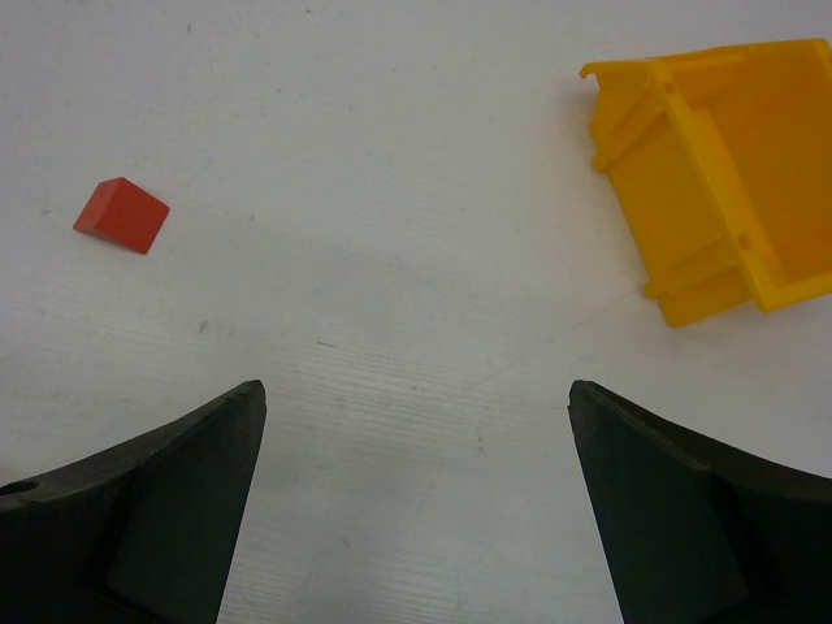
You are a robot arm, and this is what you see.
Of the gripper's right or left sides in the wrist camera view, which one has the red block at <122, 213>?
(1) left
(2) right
(1) left
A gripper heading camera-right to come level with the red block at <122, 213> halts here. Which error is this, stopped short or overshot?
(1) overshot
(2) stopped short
(1) overshot
